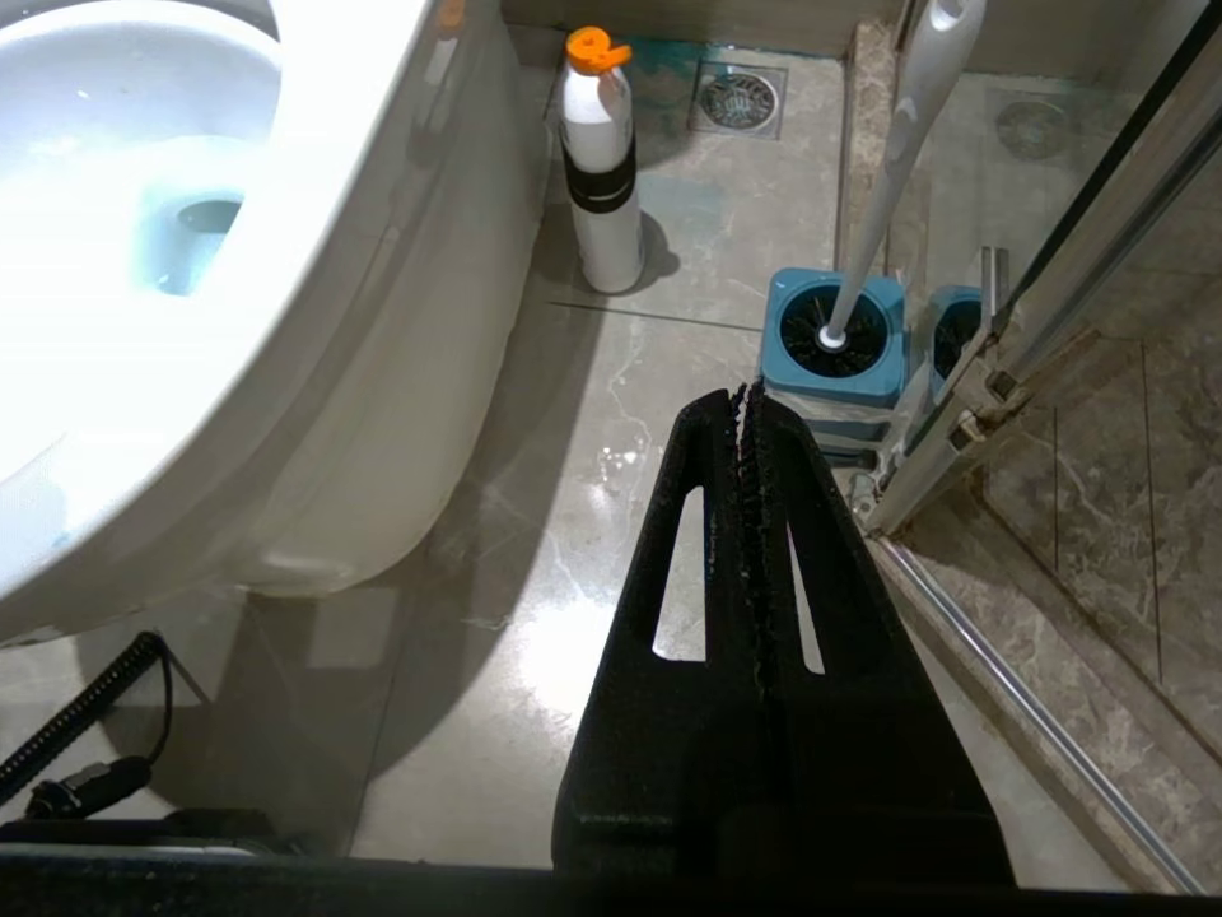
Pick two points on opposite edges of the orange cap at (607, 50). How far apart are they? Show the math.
Actual size ≈ 4.6 cm
Edges: (567, 50), (630, 50)
Size in the image = 630 - 567 = 63 px
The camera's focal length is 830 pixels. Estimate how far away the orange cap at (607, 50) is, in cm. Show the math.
Distance from the camera = focal length × actual size / size in the image = 830 × 4.6 / 63 = 60.6 cm
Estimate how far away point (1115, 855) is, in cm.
60.9
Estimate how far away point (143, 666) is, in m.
0.696
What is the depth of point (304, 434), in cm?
44.3
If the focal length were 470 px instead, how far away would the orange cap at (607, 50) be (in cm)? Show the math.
Distance from the camera = focal length × actual size / size in the image = 470 × 4.6 / 63 = 34.3 cm
